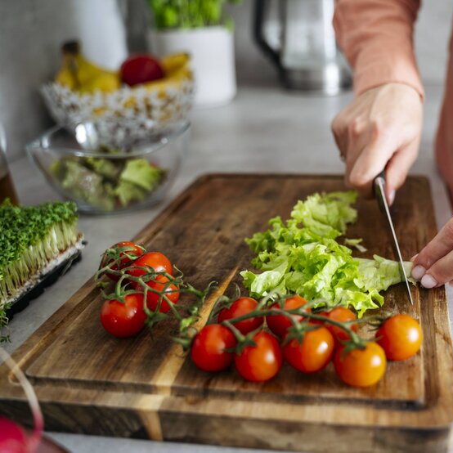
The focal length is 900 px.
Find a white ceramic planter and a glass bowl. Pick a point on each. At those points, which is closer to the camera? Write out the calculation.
White ceramic planter: at (203, 60), depth ≈ 154.9 cm
Glass bowl: at (109, 167), depth ≈ 107.5 cm
Depths: 107.5 < 154.9
Closer: glass bowl
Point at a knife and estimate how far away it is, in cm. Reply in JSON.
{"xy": [386, 213], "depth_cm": 94.9}
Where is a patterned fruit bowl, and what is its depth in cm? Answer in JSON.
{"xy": [119, 98], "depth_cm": 125.4}
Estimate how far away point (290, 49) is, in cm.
163.3
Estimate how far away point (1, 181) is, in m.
1.010
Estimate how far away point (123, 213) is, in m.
1.116
